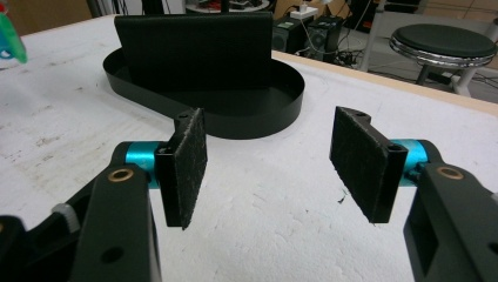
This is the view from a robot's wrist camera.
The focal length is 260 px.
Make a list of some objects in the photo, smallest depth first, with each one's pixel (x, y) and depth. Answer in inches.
- black oval tray: [237, 114], 12.2 in
- black rectangular panel: [231, 51], 12.6 in
- black round stool: [430, 45], 32.3 in
- black computer speaker: [289, 37], 59.7 in
- black computer speaker: [322, 44], 63.1 in
- white power strip: [304, 12], 64.5 in

